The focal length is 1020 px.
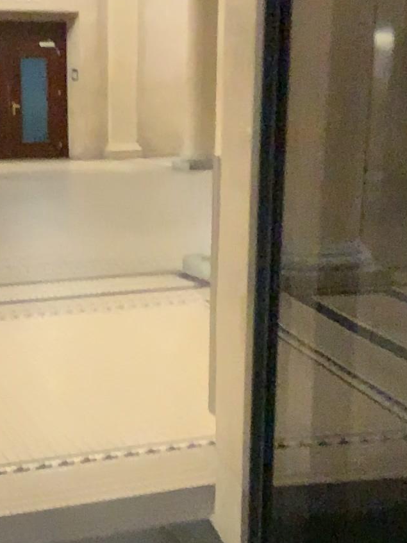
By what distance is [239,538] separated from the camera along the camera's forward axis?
8.21ft

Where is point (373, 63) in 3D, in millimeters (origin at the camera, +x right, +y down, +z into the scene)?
(301, -369, 1916)

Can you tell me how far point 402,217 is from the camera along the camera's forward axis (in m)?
1.80

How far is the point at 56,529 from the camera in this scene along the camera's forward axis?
2.94 meters

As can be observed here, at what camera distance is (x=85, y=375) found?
4.53 m

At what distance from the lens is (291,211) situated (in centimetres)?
199

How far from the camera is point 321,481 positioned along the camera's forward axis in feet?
6.60

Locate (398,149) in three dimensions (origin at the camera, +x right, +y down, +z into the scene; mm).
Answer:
(329, -205, 1815)

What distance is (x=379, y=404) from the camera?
1890 millimetres

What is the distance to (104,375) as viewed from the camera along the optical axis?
14.9ft

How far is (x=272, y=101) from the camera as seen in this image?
78.4 inches
